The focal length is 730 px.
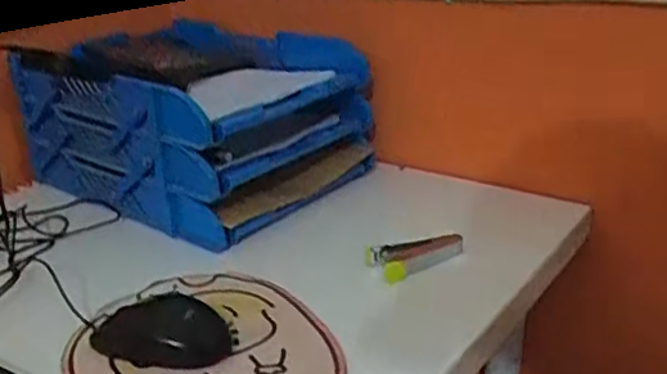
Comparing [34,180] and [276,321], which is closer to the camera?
[276,321]

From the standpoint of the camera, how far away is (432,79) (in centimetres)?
99.8

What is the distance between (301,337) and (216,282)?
121 mm

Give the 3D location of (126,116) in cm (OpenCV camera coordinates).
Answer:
(-20.5, -7.0, 72.6)

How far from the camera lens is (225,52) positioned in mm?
939

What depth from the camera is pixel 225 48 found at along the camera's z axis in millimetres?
938

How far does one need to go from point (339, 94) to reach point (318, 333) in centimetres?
33.5

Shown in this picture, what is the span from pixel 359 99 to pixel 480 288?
26.0 cm

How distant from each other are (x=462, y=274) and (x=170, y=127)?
0.998 feet

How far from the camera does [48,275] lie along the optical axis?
0.59 m

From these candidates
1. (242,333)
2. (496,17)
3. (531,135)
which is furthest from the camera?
(531,135)

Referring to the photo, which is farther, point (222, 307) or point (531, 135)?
point (531, 135)

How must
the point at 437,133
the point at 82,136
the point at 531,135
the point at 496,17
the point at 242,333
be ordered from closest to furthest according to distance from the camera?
the point at 242,333 → the point at 496,17 → the point at 82,136 → the point at 531,135 → the point at 437,133

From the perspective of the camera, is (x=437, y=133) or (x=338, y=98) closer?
(x=338, y=98)

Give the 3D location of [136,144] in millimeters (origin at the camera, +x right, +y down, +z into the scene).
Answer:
(-196, -42, 729)

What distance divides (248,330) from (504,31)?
378 millimetres

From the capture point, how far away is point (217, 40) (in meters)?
0.94

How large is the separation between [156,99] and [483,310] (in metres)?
0.37

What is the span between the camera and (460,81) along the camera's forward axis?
3.138 feet

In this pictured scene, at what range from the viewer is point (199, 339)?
21.29 inches

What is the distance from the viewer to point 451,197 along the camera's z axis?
844 mm

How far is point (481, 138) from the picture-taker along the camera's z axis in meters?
1.09

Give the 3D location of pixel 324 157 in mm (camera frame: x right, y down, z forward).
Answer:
(-10, -31, 776)
